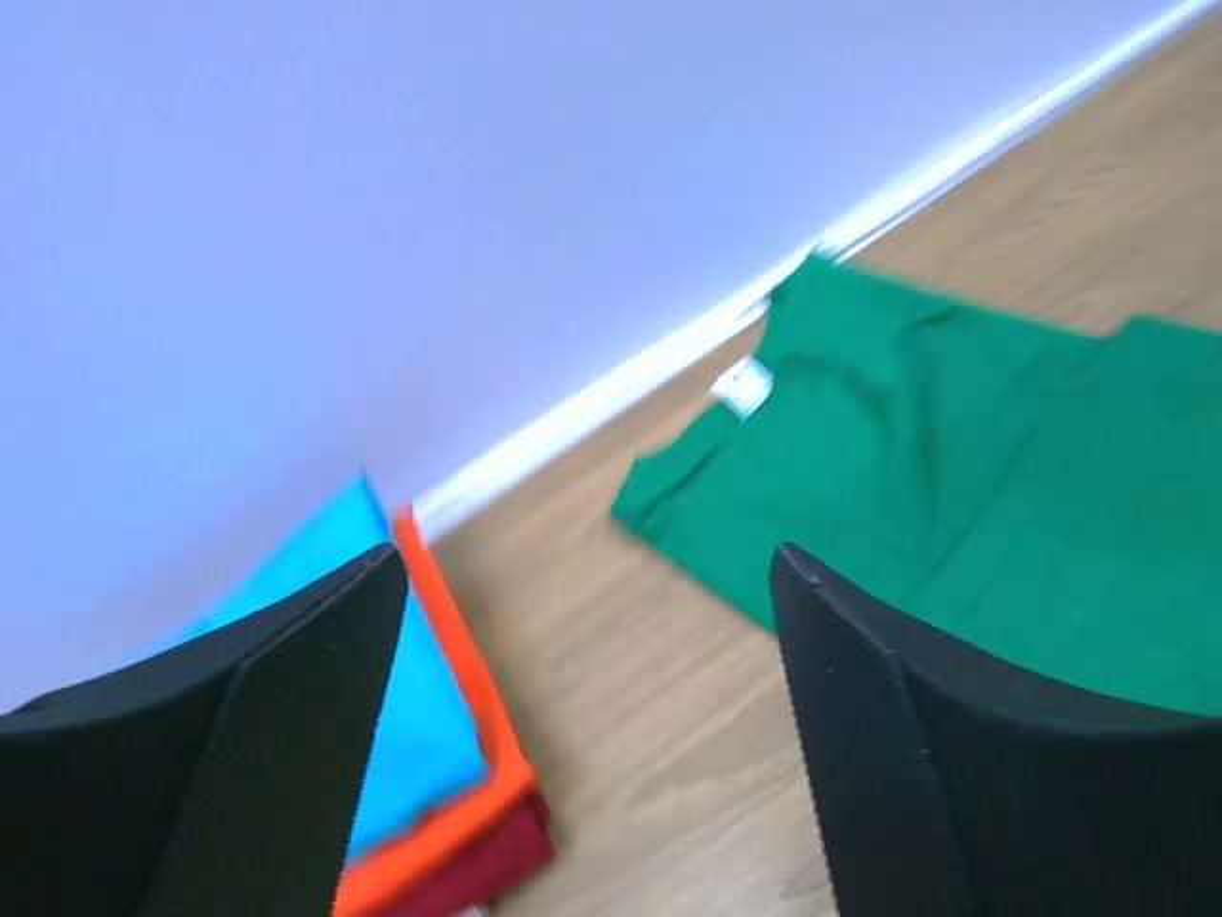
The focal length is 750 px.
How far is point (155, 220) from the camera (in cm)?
35.9
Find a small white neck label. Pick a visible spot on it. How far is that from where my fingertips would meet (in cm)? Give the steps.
Where the fingertips would meet: pixel (583, 562), depth ≈ 14.9 cm
Small white neck label: pixel (745, 386), depth ≈ 48.7 cm
Forward = object depth − fingertip depth = 48.7 − 14.9 = 33.8 cm
Right of the fingertips ≈ 9.1 cm
Down from the fingertips ≈ -7.1 cm
Distance = √(forward² + right² + down²) = √(33.8² + 9.1² + (-7.1)²) = 35.7 cm
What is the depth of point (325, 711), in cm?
10.8
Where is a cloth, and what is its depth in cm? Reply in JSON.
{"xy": [388, 870], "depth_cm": 35.6}
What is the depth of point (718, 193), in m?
0.492
